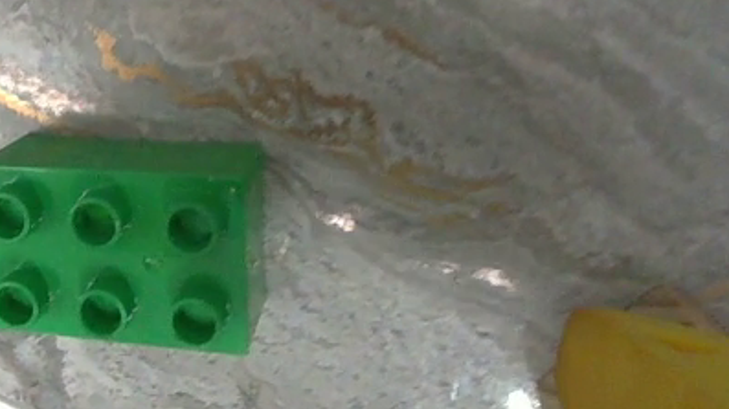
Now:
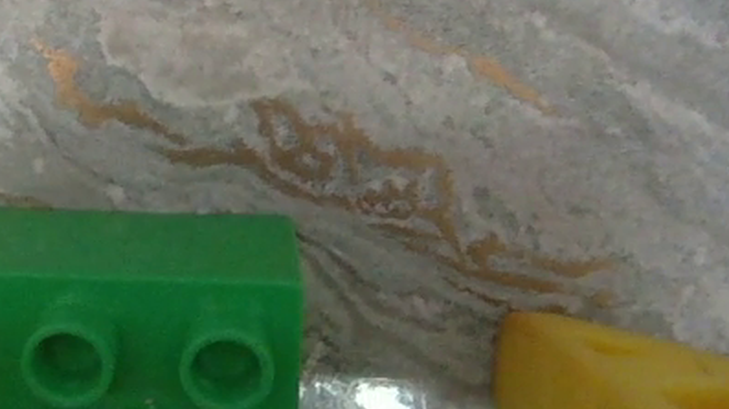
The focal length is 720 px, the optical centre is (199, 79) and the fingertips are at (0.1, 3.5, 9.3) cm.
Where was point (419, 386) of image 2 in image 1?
[360, 270]
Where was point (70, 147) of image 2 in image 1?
[112, 96]
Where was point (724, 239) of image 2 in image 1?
[587, 163]
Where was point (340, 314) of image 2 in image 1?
[301, 216]
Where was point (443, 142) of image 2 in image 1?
[367, 90]
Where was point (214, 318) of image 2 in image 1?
[183, 196]
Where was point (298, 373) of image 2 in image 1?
[261, 248]
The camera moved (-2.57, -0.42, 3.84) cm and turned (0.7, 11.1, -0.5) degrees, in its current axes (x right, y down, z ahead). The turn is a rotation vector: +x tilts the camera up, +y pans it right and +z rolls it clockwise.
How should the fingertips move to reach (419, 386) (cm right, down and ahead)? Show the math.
In image 1: (360, 270)
Lens distortion: small
Corrected for the turn = (360, 270) rotated by (-0.7, -11.1, 0.5) degrees = (217, 276)
Disparity in x = 217 − 419 = -202 px
Pixels from centre = 217 − 199 = 18 px
Depth = (focal length × move right − pixels from centre × move ahead) ÷ disparity = (720 × (-2.57) − 18 × 3.84) ÷ (-202) = (-1850.4 − 69.12) ÷ (-202) = -1919.52 ÷ (-202) = 9.5 cm
Right of the camera = (x − centre x) × depth ÷ focal length = (419 − 199) × 9.5 ÷ 720 = 2.9 cm
Down from the camera = (y − centre y) × depth ÷ focal length = (386 − 79) × 9.5 ÷ 720 = 4.1 cm
Offset = (right, down, depth) − fingertips = (2.9, 4.1, 9.5) − (0.1, 3.5, 9.3) = (2.8, 0.6, 0.2) cm
Between the fingers? maybe
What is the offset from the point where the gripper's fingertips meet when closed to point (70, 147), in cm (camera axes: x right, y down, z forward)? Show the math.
In image 1: (112, 96)
Lens distortion: small
Corrected for the turn = (112, 96) rotated by (-0.7, -11.1, 0.5) degrees = (-35, 104)
Disparity in x = -35 − 70 = -105 px
Pixels from centre = -35 − 199 = -234 px
Depth = (focal length × move right − pixels from centre × move ahead) ÷ disparity = (720 × (-2.57) − (-234) × 3.84) ÷ (-105) = (-1850.4 − (-898.56)) ÷ (-105) = -951.84 ÷ (-105) = 9.1 cm
Right of the camera = (x − centre x) × depth ÷ focal length = (70 − 199) × 9.1 ÷ 720 = -1.6 cm
Down from the camera = (y − centre y) × depth ÷ focal length = (147 − 79) × 9.1 ÷ 720 = 0.9 cm
Offset = (right, down, depth) − fingertips = (-1.6, 0.9, 9.1) − (0.1, 3.5, 9.3) = (-1.7, -2.6, -0.2) cm
Between the fingers? no
